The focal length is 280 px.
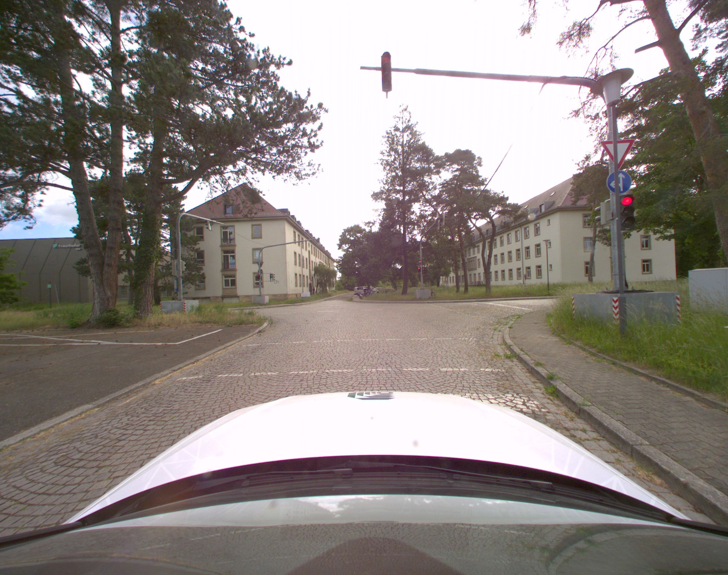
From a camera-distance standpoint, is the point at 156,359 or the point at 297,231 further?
the point at 297,231

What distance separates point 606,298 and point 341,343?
669cm

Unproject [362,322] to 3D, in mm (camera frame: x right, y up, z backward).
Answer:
(-67, -1526, -12354)

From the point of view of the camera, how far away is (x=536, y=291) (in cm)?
2757

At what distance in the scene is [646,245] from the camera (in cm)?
4035

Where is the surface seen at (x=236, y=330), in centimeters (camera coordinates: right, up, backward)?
(-498, -167, -1090)

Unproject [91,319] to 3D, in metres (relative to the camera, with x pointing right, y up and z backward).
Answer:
(-13.22, -1.51, -13.64)

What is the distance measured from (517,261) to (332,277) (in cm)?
3606

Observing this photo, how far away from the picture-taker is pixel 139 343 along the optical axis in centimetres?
883

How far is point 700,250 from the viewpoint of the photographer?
15.0 metres

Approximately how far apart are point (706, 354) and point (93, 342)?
14186mm

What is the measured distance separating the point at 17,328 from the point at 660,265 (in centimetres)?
6480

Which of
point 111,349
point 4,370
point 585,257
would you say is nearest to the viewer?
point 4,370

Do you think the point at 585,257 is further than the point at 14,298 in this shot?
Yes

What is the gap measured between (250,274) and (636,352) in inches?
1628

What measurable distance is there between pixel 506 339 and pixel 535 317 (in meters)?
5.83

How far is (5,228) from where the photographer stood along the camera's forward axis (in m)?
13.4

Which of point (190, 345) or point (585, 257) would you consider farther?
point (585, 257)

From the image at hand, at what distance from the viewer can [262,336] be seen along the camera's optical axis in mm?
10013

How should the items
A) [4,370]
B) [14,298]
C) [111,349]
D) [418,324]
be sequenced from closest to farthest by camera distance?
[4,370] < [111,349] < [418,324] < [14,298]

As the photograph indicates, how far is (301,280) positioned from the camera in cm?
4957

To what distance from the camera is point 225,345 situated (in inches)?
329

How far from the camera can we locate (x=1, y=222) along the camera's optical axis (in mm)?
13627
